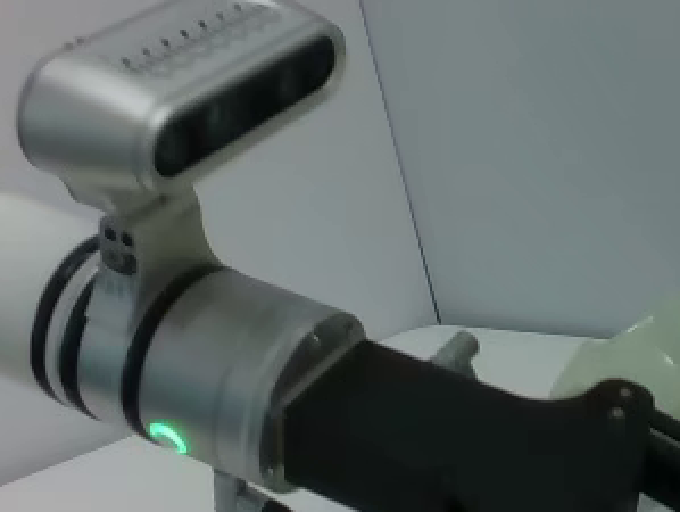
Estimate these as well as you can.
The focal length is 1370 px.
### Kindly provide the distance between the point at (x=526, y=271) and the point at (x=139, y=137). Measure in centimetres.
Around 56.5 cm, point to point.

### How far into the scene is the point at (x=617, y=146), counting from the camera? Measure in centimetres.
Roughly 77.6 cm.

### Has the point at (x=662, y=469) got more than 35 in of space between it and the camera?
No

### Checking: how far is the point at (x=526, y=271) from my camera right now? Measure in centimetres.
The camera is 89.5 cm from the point at (x=526, y=271).

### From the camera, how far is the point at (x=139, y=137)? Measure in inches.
14.1 in from the camera.

